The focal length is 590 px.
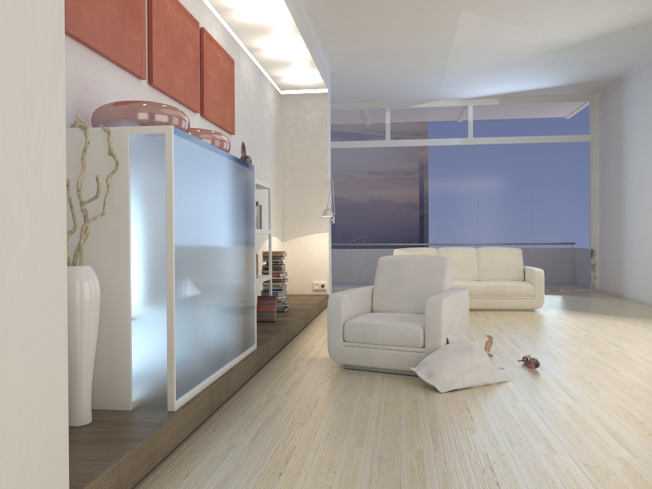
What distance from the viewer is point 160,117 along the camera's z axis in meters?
3.13

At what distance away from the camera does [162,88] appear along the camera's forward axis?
4391 mm

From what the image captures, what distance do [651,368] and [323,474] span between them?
3176mm

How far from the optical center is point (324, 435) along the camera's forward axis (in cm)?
304

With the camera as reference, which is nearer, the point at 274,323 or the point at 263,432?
the point at 263,432

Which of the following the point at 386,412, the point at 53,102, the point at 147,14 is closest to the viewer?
the point at 53,102

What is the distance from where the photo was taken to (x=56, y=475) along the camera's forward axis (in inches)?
72.8

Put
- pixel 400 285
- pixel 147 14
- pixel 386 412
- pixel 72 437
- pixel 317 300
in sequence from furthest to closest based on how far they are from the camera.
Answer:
pixel 317 300 > pixel 400 285 > pixel 147 14 > pixel 386 412 > pixel 72 437

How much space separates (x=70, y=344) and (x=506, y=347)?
157 inches

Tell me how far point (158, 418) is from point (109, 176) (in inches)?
45.5

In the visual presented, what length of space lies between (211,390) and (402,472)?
1.28m

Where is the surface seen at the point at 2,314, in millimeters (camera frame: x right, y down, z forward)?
(-874, 190, 1604)

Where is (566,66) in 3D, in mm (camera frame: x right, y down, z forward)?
(3633, -2695, 8988)

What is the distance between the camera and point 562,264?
10981 millimetres

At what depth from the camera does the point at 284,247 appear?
8.99 meters

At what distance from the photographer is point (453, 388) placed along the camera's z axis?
3885 millimetres

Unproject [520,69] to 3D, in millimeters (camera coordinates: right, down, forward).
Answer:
(2986, -2692, 9147)

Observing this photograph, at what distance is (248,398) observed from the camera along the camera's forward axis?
3.75 m

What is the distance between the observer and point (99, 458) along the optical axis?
7.50 ft

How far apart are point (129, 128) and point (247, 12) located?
3.41 m

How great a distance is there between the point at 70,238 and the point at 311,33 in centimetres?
514

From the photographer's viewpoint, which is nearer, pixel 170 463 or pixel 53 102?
pixel 53 102

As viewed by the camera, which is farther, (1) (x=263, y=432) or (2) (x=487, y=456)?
(1) (x=263, y=432)
